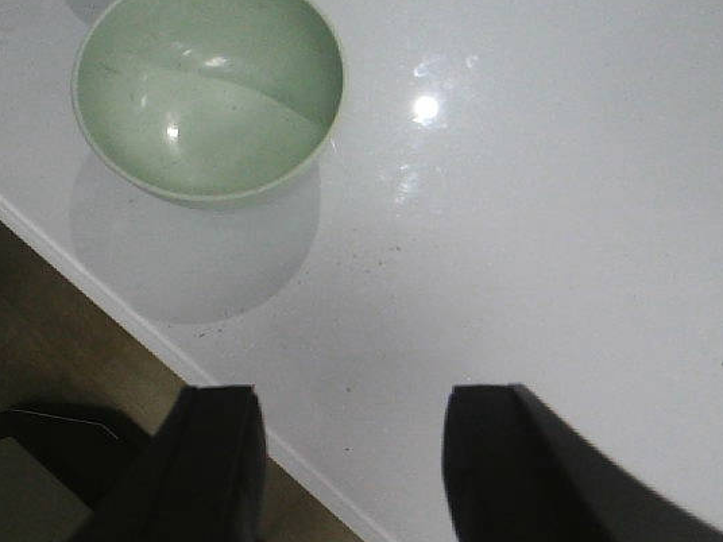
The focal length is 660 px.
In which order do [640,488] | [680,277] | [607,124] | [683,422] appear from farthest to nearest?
[607,124] > [680,277] > [683,422] > [640,488]

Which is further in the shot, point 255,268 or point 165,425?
point 255,268

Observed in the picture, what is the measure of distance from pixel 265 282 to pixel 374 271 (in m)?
0.06

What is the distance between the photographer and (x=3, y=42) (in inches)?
15.43

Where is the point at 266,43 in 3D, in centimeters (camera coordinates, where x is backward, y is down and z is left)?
(-37.0, -12.8, 5.3)

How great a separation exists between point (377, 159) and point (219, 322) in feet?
0.43

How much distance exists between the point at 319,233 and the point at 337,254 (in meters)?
0.02

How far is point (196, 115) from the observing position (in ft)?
1.26

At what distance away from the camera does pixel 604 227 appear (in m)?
0.39

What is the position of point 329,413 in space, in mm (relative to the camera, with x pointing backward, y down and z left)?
(-342, 73, 16)

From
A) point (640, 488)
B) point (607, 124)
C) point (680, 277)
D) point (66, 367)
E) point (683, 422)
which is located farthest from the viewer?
point (66, 367)

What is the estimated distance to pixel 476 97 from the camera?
0.41m

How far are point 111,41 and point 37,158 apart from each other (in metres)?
0.08

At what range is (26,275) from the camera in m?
1.22

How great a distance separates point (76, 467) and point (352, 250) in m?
0.84

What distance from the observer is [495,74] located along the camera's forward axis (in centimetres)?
41.2

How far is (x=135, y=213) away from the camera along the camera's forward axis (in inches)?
14.40

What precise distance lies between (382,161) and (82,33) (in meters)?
0.20

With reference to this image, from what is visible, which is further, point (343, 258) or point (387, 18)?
point (387, 18)

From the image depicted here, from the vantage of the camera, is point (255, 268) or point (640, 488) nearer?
point (640, 488)

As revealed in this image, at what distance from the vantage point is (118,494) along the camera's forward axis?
8.4 centimetres

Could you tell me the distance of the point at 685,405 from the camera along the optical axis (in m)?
0.36

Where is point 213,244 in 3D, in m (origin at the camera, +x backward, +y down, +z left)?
(-0.364, -0.015, 0.082)
